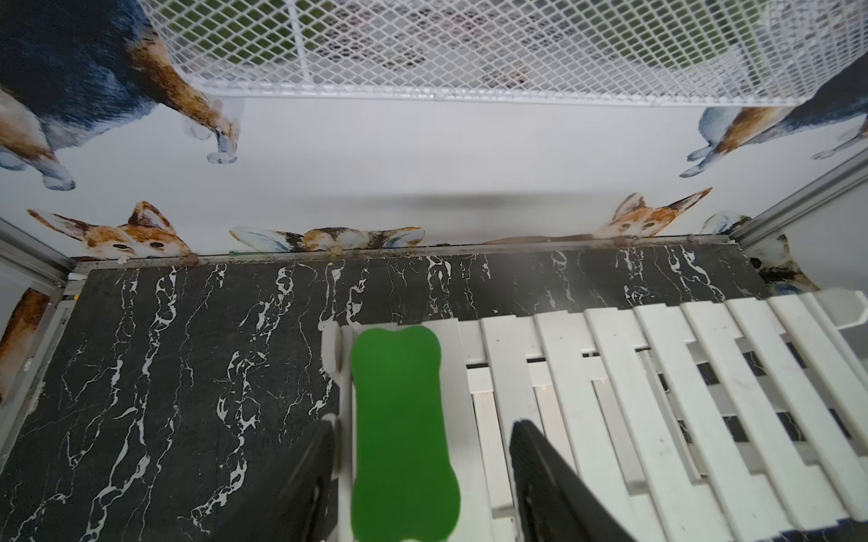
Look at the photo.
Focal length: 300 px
Prompt: Where is the green eraser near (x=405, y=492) relative to my fingertips, in my own frame?
Response: left 0.7 centimetres; down 2.6 centimetres; back 0.1 centimetres

